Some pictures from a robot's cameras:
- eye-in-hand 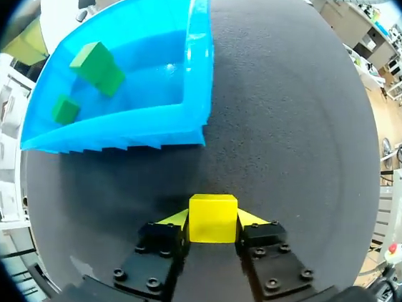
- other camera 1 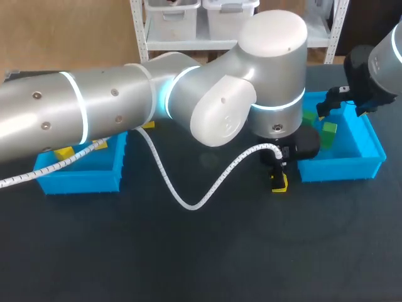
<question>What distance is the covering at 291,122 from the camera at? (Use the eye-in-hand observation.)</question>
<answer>12.0 cm</answer>
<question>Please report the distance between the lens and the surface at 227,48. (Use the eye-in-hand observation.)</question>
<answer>14.1 cm</answer>
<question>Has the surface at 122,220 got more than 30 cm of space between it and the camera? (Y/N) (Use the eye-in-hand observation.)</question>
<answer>N</answer>
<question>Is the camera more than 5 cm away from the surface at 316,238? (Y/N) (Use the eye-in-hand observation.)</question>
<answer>Y</answer>
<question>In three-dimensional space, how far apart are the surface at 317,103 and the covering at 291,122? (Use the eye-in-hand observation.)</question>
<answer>4.7 cm</answer>
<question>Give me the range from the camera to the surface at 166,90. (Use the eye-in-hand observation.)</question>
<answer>13.3 cm</answer>
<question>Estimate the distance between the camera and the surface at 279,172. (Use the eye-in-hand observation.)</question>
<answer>11.5 cm</answer>
